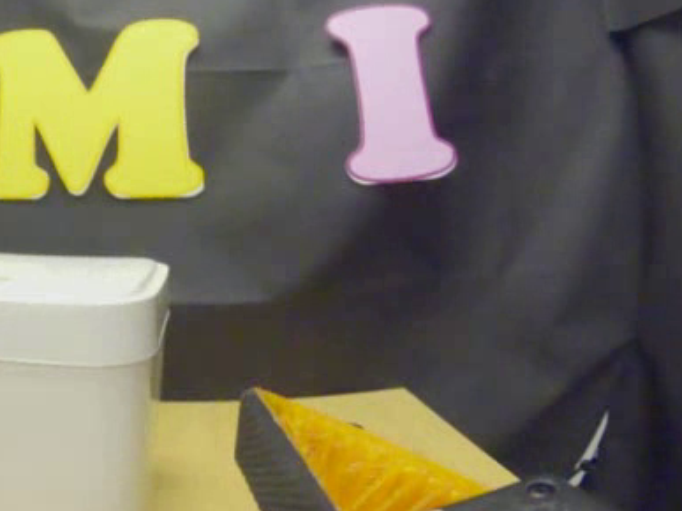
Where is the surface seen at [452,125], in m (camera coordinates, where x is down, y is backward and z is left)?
(-0.206, -0.823, -0.177)

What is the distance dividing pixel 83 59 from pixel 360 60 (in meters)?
0.429

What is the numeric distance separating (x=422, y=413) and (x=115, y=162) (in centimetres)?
62.7

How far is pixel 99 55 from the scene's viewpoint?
2.448 ft

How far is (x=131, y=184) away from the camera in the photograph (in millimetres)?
777

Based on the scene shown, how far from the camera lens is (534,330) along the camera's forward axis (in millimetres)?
886

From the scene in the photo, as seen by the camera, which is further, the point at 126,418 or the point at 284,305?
the point at 284,305

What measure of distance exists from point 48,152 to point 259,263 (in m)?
0.374

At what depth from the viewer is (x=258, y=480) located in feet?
0.469

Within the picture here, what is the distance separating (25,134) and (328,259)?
510 millimetres

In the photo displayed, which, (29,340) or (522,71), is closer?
(29,340)

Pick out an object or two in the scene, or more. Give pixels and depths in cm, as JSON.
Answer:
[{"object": "bin", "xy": [32, 437], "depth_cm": 30.4}]

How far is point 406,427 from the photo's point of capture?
2.482 ft

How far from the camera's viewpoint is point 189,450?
2.183ft

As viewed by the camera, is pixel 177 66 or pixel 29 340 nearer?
pixel 29 340

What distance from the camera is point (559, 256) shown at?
872 mm

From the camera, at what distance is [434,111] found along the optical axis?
817 millimetres

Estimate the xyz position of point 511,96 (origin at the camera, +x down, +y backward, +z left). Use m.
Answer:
(-0.257, -0.831, -0.288)
